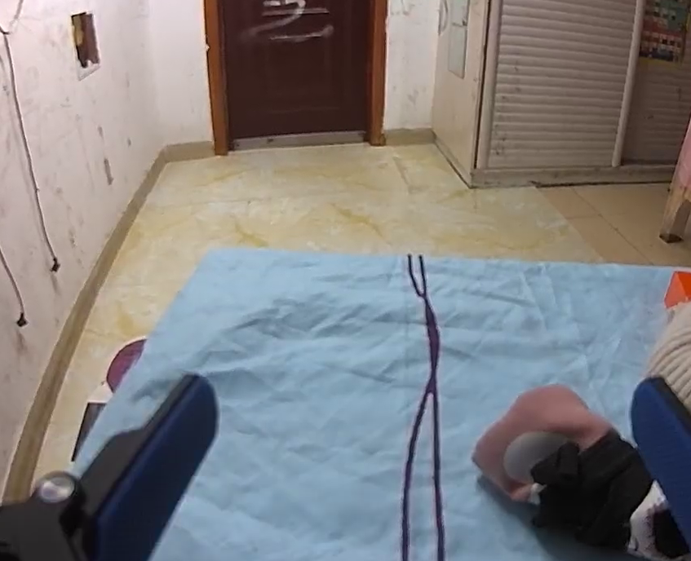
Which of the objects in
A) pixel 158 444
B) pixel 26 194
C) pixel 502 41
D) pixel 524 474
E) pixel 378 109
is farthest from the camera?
pixel 378 109

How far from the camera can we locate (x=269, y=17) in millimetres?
2237

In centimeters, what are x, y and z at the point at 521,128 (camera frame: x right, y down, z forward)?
(76.0, -66.6, 203.4)

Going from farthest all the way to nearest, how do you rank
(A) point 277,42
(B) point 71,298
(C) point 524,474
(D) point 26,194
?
(A) point 277,42, (B) point 71,298, (D) point 26,194, (C) point 524,474

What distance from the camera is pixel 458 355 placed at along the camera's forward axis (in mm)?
242

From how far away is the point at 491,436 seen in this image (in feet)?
0.573

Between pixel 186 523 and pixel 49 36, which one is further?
pixel 49 36

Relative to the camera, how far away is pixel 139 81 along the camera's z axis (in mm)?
2064

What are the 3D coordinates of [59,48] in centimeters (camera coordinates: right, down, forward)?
(-90.3, -67.2, 123.8)

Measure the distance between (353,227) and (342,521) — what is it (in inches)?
69.06

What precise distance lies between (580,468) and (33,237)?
4.453 feet

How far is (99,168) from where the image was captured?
1639mm

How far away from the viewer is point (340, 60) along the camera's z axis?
2393 millimetres

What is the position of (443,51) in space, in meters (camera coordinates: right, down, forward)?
(0.453, -1.115, 2.242)

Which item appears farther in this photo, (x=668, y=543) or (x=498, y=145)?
(x=498, y=145)

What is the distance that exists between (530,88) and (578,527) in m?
2.114

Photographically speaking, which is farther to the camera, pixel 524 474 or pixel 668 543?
pixel 524 474

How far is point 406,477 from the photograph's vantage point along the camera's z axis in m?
0.187

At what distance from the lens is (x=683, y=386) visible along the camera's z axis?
146mm

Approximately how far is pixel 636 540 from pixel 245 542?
0.437ft

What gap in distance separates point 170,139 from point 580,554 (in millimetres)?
2684

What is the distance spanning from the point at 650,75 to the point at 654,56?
3.91 inches

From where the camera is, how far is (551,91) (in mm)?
1937
